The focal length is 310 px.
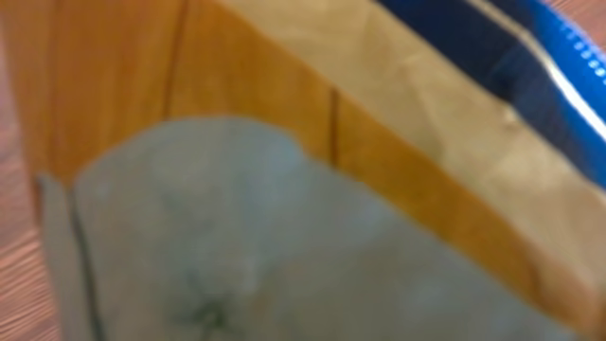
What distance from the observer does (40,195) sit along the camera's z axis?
0.25 m

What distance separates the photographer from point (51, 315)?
10.84 inches

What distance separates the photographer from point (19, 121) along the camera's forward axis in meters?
0.24

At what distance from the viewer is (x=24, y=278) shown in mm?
260

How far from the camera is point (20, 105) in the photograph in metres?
0.24

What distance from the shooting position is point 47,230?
24.7 cm

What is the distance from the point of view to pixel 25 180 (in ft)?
0.80

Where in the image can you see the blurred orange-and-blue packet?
(280, 144)

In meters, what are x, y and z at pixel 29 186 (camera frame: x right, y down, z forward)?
(-0.221, 0.012, 0.245)

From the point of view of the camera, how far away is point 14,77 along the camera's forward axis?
0.771 feet

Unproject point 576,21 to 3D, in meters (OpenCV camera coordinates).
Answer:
(0.334, -0.185, 0.375)
